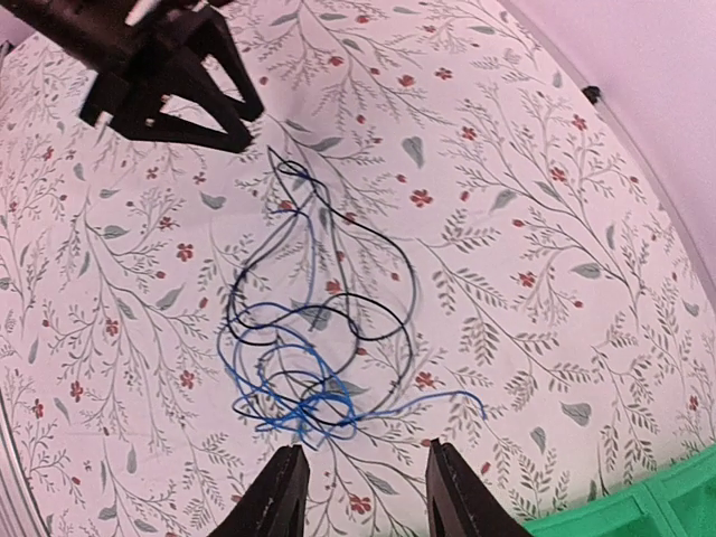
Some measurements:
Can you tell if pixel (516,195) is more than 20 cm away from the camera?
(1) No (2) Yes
(2)
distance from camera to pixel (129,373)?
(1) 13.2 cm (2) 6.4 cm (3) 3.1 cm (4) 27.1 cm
(4)
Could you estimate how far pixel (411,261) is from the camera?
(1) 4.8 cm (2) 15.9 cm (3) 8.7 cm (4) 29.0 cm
(4)
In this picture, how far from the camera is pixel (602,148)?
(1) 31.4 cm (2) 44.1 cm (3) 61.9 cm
(1)
